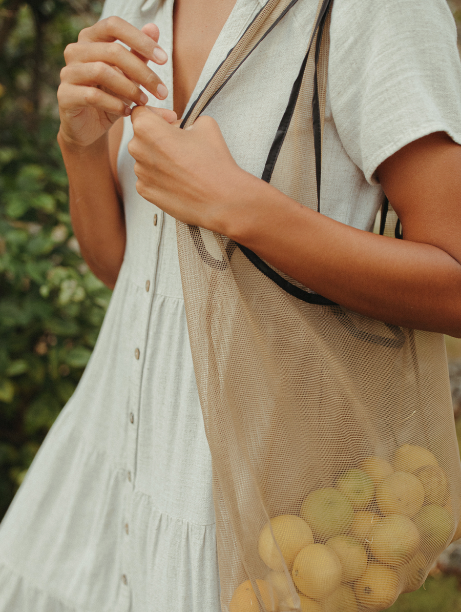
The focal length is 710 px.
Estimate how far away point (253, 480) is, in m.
0.663
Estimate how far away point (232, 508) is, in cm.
66.1
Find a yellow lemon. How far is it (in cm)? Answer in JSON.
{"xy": [285, 539], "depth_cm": 65.3}
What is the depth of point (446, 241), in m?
0.674
